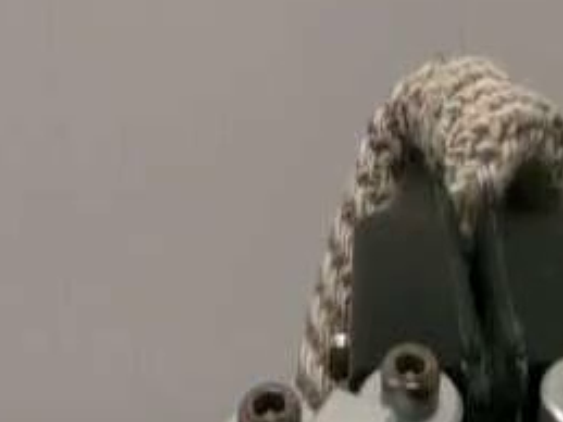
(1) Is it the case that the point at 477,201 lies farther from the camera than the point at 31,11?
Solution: no
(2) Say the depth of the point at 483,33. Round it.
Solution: 0.66 metres
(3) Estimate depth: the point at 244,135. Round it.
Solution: 0.68 metres
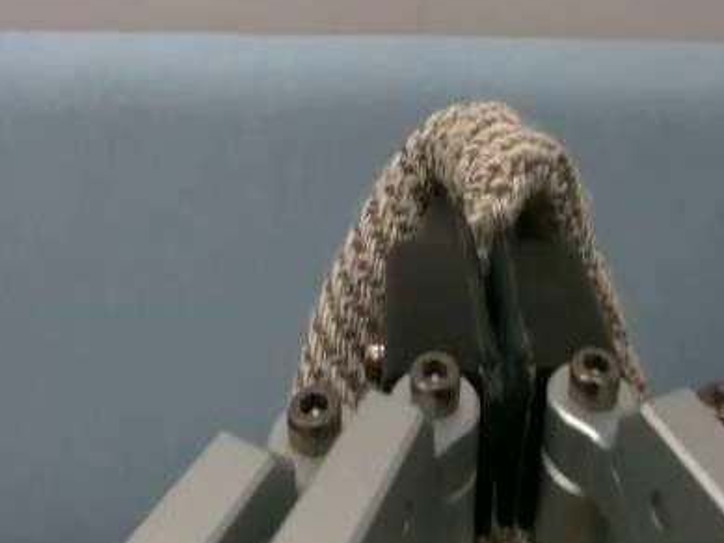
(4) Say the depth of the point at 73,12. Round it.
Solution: 0.66 metres
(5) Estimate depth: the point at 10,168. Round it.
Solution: 0.55 metres
